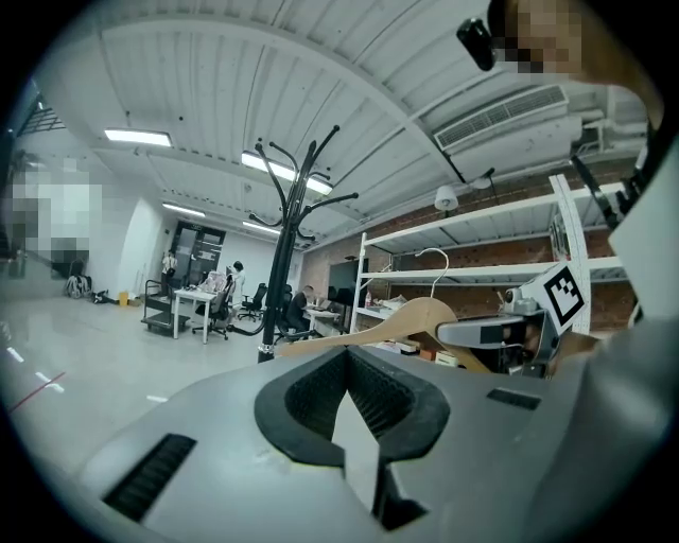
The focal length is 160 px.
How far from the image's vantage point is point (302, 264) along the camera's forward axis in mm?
5906

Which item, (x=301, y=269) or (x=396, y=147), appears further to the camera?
(x=301, y=269)

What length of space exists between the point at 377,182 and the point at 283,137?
58.15 inches

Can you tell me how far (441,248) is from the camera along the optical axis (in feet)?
5.708

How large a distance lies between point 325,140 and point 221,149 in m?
2.507

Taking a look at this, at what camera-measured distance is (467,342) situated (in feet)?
0.490

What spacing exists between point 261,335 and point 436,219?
3.815m

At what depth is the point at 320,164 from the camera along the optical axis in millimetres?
2045

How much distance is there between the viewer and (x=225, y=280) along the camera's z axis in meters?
2.781

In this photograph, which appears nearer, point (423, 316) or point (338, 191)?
point (423, 316)

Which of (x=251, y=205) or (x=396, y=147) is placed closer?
(x=396, y=147)

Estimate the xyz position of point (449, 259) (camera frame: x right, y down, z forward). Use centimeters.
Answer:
(125.5, -12.4, 166.2)

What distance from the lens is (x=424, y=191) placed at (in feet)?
7.189

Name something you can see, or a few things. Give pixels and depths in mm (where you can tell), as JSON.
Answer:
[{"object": "hanger", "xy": [403, 319]}, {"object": "rack", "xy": [283, 255], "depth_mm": 451}]

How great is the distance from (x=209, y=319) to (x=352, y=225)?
3618mm

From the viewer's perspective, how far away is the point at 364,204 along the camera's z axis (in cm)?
295.0

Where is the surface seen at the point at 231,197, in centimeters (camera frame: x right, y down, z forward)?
(-258.7, -169.9, 313.1)

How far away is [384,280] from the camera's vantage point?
2.372 m
